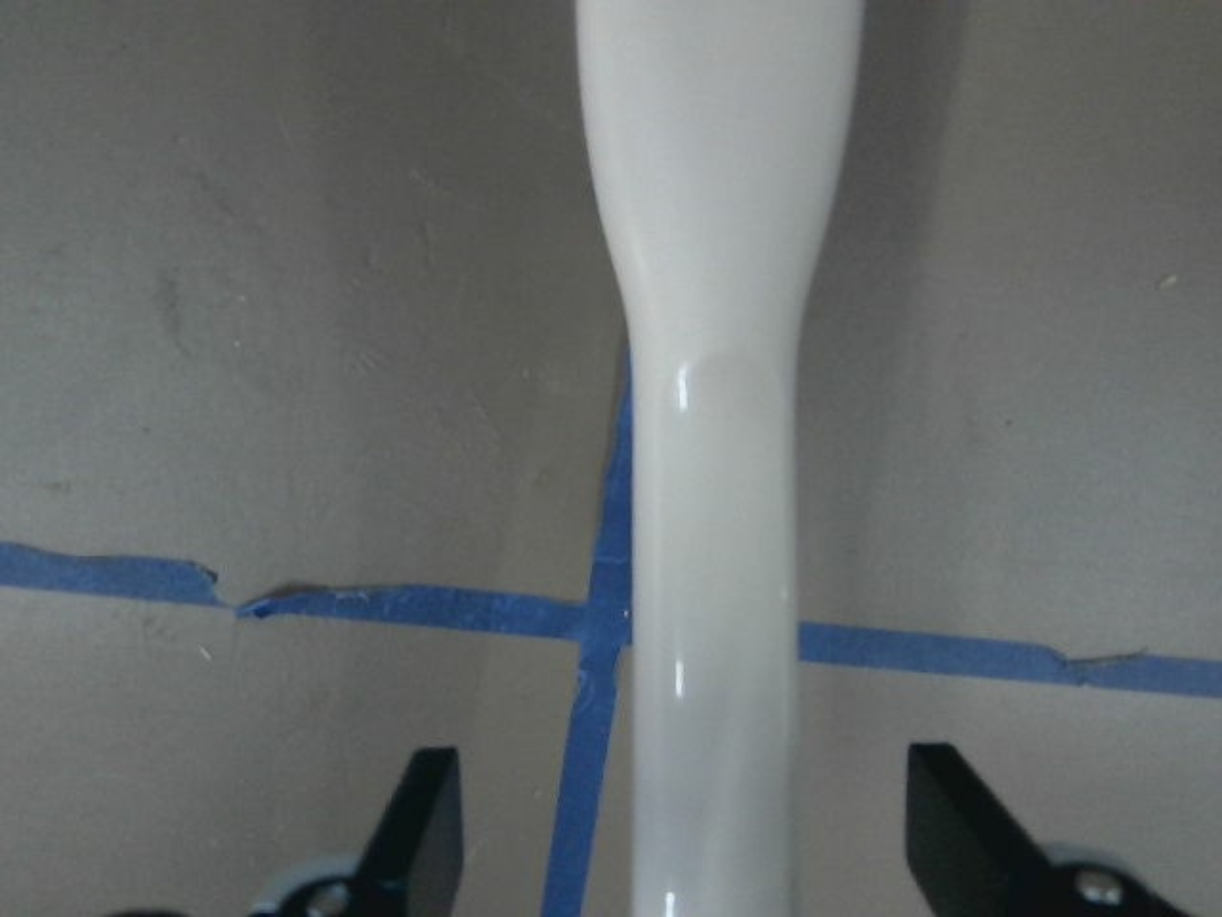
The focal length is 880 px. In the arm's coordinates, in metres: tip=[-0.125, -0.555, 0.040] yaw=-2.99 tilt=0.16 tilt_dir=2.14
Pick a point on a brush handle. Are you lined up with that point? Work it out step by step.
Brush handle: pixel (715, 100)
Spot straight below the gripper: (656, 674)
Gap right in the picture ≈ 0.001 m
Gap up in the picture ≈ 0.113 m
Picture right, in the arm's axes = (cos(yaw), sin(yaw)) = (cos(-2.99), sin(-2.99)) = (-0.989, -0.151)
Picture up, in the arm's axes = (-sin(yaw), cos(yaw)) = (0.151, -0.989)
Move = gap right · picture right + gap up · picture up = 0.001 · (-0.989, -0.151) + 0.113 · (0.151, -0.989) = (0.016, -0.112) m
Goal = tip + move = (-0.125, -0.555) + (0.016, -0.112) = (-0.109, -0.667) m
Distance to move = √(0.016² + (-0.112)²) = 0.113 m
Lined up (within 0.02 m)? 0.113 ≥ 0.02, so no
